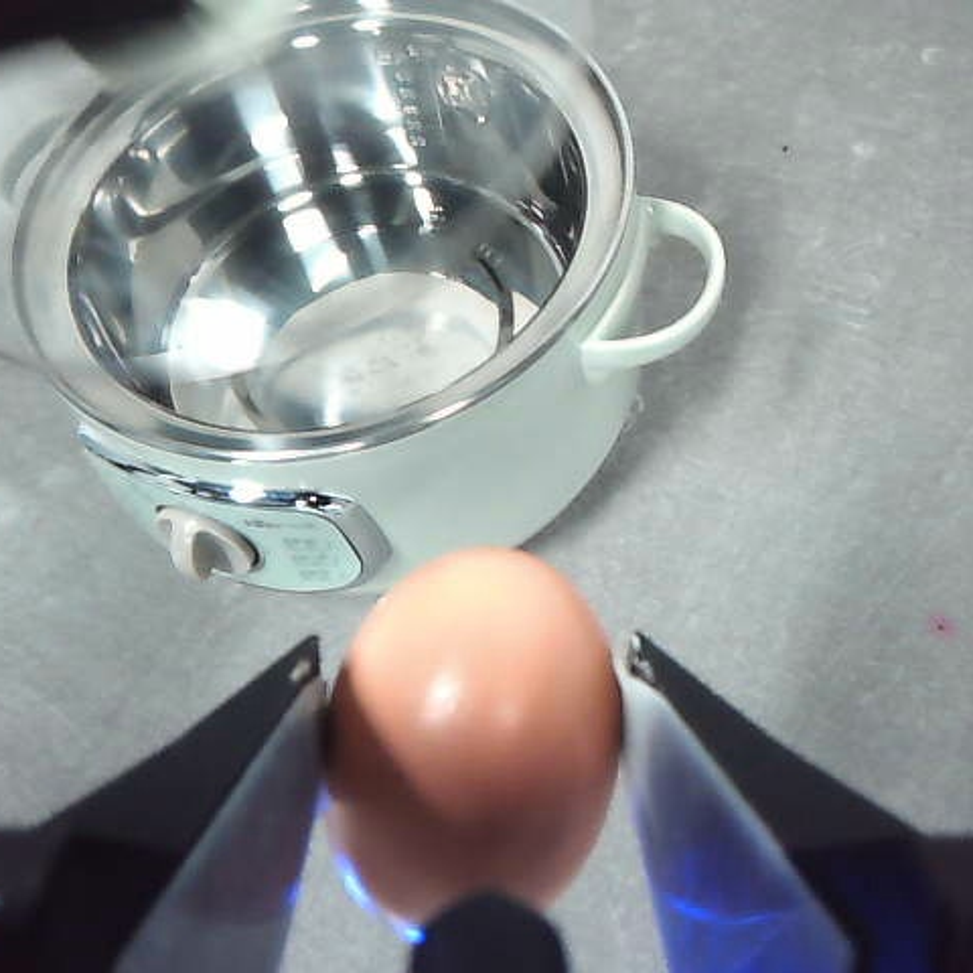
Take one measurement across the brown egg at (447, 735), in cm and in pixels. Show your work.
Physical size ≈ 3.8 cm
Endpoints: (329, 735), (619, 735)
Apparent size = 619 - 329 = 290 px
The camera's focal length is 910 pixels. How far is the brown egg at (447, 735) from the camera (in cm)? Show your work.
Depth = focal length * physical size / apparent size = 910 * 3.8 / 290 = 11.9 cm
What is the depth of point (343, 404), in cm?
42.5
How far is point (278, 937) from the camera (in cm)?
10.4
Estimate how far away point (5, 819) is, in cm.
38.5
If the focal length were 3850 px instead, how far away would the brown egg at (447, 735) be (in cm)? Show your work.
Depth = focal length * physical size / apparent size = 3850 * 3.8 / 290 = 50.4 cm
